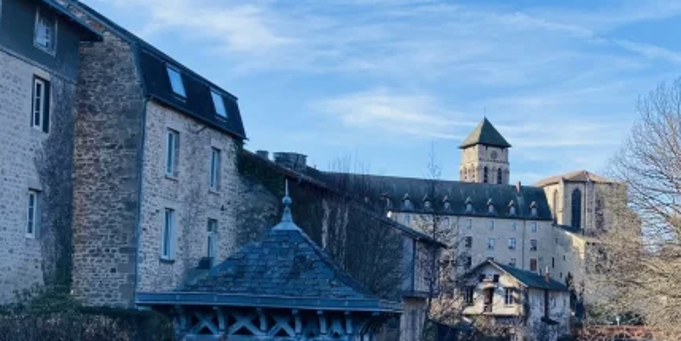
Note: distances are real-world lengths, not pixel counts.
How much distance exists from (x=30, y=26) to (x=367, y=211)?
10887 mm

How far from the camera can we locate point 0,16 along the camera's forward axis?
18.4 meters

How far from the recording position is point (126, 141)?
21249 millimetres

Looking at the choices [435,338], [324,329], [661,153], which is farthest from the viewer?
[435,338]

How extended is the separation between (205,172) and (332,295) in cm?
1475

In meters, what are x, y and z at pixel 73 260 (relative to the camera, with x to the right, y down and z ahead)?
(-6.04, 2.06, 21.17)

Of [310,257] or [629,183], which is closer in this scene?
[310,257]

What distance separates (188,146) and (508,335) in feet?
106

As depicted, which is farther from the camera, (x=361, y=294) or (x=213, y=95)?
(x=213, y=95)

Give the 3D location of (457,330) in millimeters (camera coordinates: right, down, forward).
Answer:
(5290, 7227, 40875)

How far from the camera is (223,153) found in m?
25.6

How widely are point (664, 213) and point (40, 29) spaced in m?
15.1

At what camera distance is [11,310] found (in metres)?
17.7

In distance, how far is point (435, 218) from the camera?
35.1m

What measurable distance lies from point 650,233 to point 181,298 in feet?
52.2

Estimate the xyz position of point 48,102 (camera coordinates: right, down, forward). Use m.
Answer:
(-6.28, -1.46, 20.25)

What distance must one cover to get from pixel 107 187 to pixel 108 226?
87 centimetres

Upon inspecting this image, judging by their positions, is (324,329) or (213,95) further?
(213,95)

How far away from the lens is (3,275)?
18.7 metres

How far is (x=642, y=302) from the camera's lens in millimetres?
22907

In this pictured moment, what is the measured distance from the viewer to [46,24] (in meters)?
20.2

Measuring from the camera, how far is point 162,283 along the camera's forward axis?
22.4 meters

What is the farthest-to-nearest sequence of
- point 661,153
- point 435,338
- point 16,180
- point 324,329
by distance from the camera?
point 435,338 > point 661,153 > point 16,180 > point 324,329
